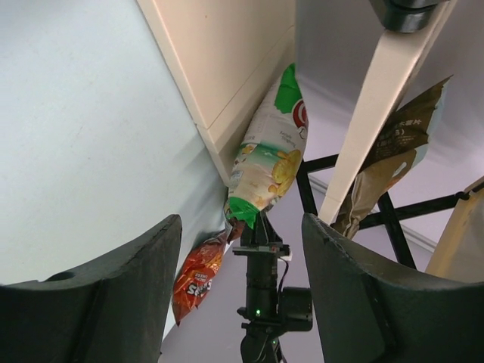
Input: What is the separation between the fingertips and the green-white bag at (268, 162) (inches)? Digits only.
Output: 12.8
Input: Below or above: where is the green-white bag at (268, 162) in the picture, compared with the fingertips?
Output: above
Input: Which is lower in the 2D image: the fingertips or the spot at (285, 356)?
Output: the spot at (285, 356)
